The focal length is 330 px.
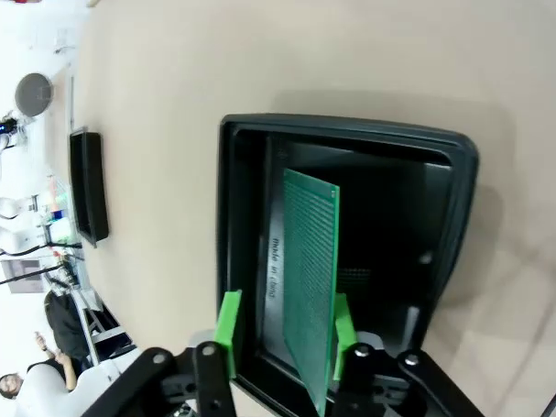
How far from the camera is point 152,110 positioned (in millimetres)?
311

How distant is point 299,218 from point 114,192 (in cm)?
35.3

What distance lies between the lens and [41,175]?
80.95 inches

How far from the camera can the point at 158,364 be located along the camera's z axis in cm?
9.1

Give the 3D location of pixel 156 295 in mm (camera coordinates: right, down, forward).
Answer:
(-152, 108, 380)

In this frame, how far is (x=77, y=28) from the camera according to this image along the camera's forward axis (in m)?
2.351

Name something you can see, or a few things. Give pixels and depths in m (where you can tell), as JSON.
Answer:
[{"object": "tilted BCB", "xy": [310, 294], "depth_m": 0.163}, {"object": "tray", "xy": [354, 140]}]

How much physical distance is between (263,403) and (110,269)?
429 millimetres

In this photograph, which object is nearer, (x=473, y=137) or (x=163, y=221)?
(x=473, y=137)

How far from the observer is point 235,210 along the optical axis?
198 millimetres

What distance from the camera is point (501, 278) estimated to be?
4.61 inches

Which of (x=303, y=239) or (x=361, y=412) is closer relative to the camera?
(x=361, y=412)

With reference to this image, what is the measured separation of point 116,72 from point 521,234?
458 millimetres

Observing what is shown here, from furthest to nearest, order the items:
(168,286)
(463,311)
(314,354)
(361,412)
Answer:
1. (168,286)
2. (314,354)
3. (463,311)
4. (361,412)

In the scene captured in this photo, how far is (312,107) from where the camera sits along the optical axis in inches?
6.89

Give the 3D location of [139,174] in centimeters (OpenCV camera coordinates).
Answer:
(-15.9, -4.0, 35.3)

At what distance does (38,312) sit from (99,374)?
8.035 ft

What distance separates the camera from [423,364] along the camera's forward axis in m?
0.090
